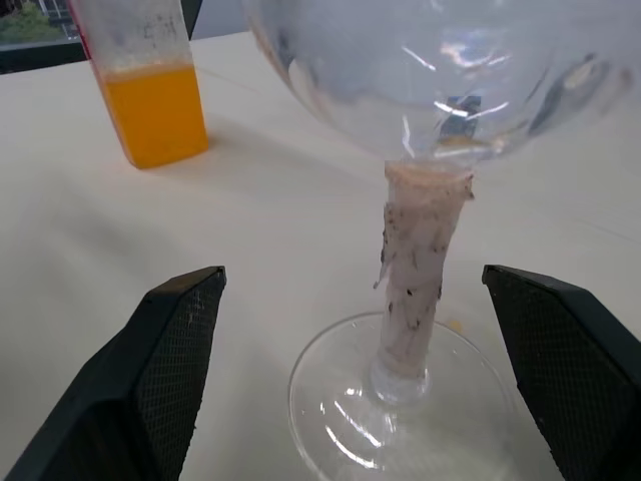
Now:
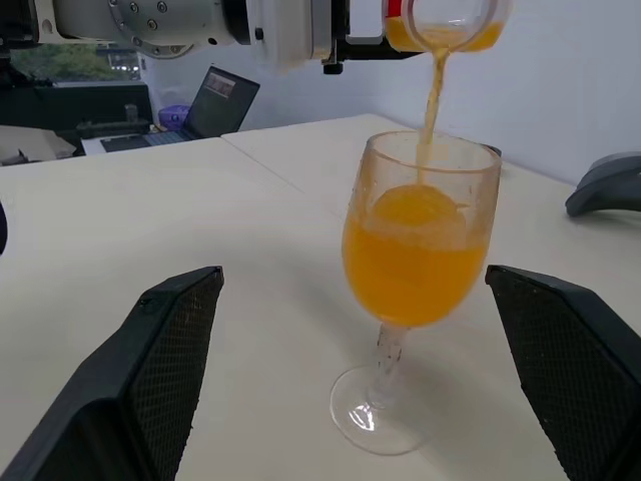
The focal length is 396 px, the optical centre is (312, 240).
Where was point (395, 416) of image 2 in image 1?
[444, 408]
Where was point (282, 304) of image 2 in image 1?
[232, 234]
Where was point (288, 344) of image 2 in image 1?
[240, 295]
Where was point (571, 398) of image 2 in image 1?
on the gripper
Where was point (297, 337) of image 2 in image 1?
[256, 282]
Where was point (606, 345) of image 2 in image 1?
on the gripper
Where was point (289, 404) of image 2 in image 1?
[239, 407]
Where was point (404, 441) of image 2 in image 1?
[470, 460]
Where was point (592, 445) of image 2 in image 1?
on the gripper
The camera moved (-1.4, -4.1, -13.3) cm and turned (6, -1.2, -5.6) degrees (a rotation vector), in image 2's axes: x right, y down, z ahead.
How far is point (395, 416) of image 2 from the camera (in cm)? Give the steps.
Match in image 1: (444, 408)
Lens distortion: small
Corrected for the turn = (444, 408) rotated by (-6, 1.2, 5.6) degrees = (441, 474)
Shift in y = 474 - 416 = 58 px
Pixels from centre = 474 - 240 = 234 px
Depth = (focal length * move down - pixels from centre * move ahead) / shift = (396 * (-4.1) - 234 * (-13.3)) / 58 = (-1623.6 - (-3112.2)) / 58 = 1488.6 / 58 = 25.7 cm
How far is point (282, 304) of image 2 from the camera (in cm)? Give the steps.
Match in image 1: (232, 234)
Lens distortion: small
Corrected for the turn = (232, 234) rotated by (-6, 1.2, 5.6) degrees = (239, 268)
Shift in x = 239 - 282 = -43 px
Pixels from centre = 239 - 312 = -73 px
Depth = (focal length * move right - pixels from centre * move ahead) / shift = (396 * (-1.4) - (-73) * (-13.3)) / (-43) = (-554.4 - 970.9) / (-43) = -1525.3 / (-43) = 35.5 cm
